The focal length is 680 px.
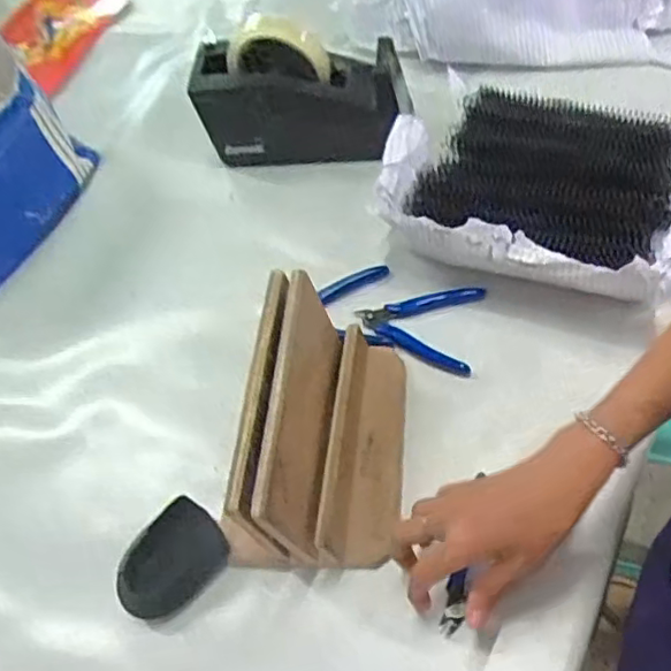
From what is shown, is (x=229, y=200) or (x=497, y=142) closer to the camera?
(x=497, y=142)

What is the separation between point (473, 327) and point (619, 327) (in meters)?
0.13

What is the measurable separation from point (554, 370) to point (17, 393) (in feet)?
1.56

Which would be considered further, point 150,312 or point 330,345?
point 150,312

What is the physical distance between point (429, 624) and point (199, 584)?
0.18 m

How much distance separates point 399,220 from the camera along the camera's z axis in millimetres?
596

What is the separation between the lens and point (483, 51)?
763 mm

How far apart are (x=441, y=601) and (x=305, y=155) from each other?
0.48 meters

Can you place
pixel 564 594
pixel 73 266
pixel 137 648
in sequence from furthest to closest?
1. pixel 73 266
2. pixel 137 648
3. pixel 564 594

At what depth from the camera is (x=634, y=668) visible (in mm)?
384

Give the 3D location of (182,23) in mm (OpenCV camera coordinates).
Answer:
(-161, -356, 947)

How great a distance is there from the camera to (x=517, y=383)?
0.57 metres

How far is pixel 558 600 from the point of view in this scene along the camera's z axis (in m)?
0.46

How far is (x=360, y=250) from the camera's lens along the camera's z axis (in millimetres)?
687

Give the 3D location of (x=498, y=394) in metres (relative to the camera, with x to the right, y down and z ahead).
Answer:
(0.144, 0.052, 0.571)

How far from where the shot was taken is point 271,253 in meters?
0.73

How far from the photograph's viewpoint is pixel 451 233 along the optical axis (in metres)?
0.58

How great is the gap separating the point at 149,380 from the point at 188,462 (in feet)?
0.33

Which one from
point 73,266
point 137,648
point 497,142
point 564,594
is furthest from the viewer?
point 73,266

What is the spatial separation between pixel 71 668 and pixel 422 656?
0.26 meters

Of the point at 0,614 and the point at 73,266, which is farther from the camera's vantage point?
the point at 73,266

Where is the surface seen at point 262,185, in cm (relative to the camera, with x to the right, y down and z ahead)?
(-6.2, -14.5, 77.6)

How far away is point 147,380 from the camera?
26.29 inches
